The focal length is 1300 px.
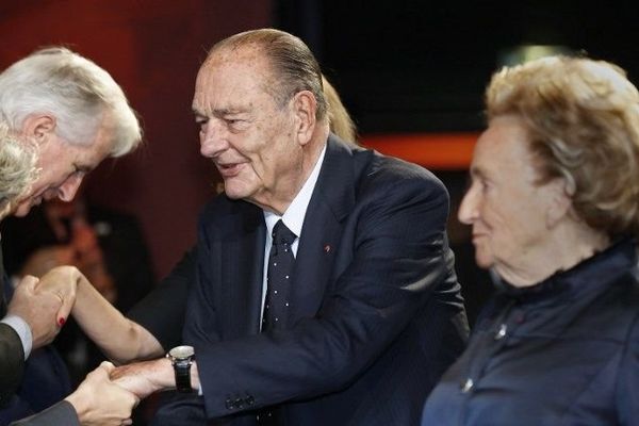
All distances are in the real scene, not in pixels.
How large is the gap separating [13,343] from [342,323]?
0.80 meters

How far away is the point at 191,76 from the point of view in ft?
14.1

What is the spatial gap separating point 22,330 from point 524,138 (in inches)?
56.5

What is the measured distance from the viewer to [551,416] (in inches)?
84.0

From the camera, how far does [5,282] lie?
339 cm

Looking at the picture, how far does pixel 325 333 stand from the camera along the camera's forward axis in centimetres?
282

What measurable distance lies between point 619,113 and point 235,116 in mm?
1084

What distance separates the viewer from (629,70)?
3.83 metres

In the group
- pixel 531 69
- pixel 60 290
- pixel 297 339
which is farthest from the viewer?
pixel 60 290

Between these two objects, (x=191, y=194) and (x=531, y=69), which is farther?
(x=191, y=194)

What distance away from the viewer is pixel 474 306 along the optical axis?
414cm

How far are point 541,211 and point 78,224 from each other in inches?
96.0

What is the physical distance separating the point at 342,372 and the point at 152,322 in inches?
34.1

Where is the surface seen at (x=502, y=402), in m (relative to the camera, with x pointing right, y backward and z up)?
(0.31, -2.22, -0.32)

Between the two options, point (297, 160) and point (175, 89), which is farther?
point (175, 89)

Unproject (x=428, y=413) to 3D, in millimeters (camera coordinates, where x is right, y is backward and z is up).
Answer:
(197, -2352, -362)

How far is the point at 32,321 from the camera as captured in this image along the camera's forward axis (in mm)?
3197

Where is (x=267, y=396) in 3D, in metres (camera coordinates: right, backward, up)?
(-0.11, -2.81, -0.40)

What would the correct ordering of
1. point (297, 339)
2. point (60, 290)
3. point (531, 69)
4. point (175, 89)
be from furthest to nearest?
1. point (175, 89)
2. point (60, 290)
3. point (297, 339)
4. point (531, 69)

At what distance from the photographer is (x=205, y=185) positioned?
438cm

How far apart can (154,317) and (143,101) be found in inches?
40.3

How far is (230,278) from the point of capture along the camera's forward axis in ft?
10.3

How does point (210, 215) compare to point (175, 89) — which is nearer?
point (210, 215)
